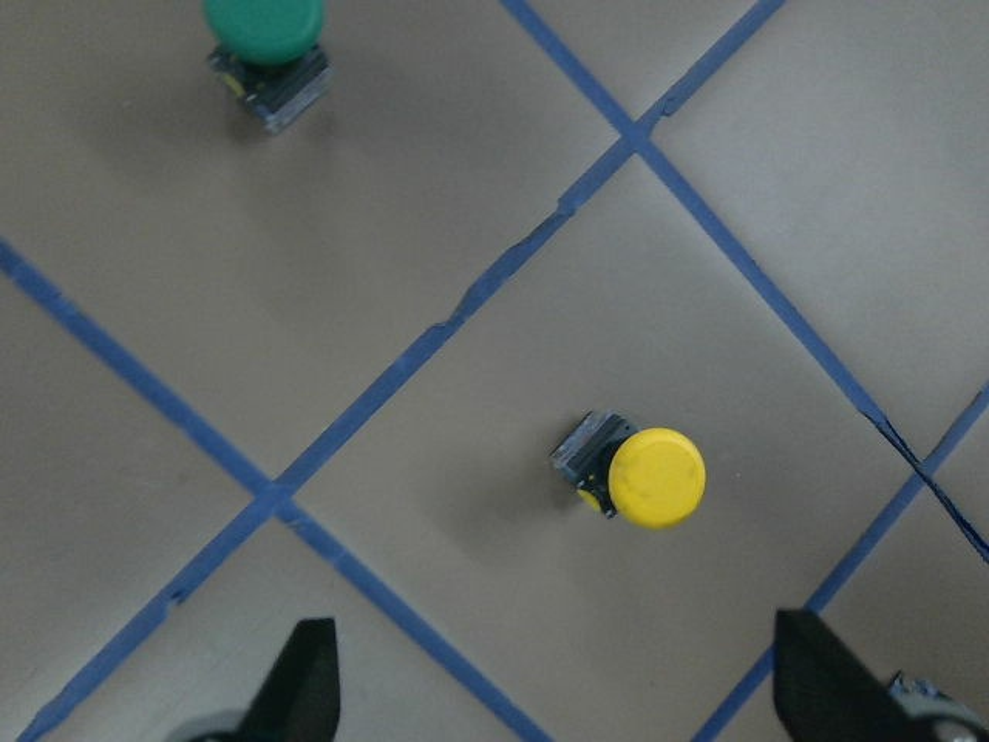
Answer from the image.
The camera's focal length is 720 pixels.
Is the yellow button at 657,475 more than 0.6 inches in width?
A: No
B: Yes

B

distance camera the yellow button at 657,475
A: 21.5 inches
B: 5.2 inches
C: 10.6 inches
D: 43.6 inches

C

